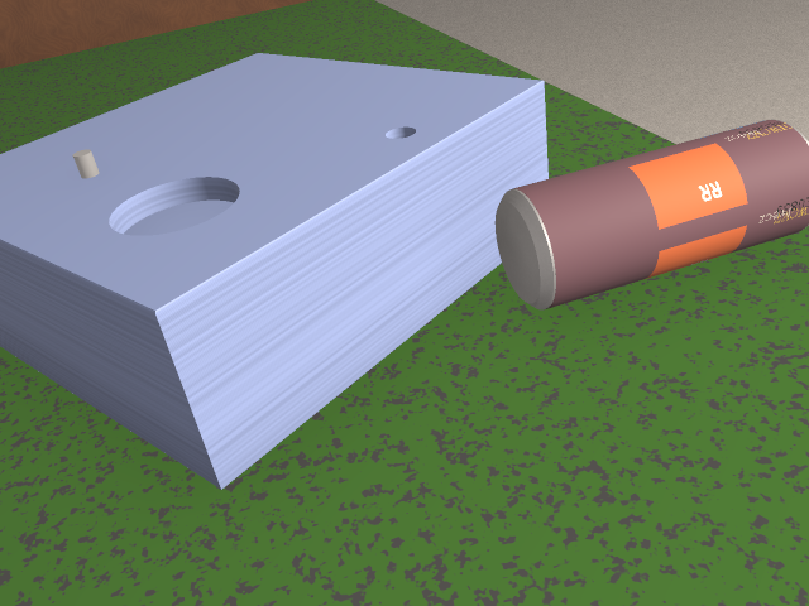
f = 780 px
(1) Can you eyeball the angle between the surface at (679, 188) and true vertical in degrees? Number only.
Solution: 46
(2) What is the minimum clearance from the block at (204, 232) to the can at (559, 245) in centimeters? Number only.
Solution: 0.8
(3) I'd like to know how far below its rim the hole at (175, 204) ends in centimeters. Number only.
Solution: 1.1
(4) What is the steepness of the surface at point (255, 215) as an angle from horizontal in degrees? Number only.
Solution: 0
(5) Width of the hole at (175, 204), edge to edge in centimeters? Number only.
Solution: 5.1
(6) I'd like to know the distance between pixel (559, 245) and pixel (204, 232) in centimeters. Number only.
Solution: 13.5
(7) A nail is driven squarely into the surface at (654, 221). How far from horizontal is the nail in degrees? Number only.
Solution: 24
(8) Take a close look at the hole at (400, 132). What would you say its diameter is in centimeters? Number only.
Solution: 1.3
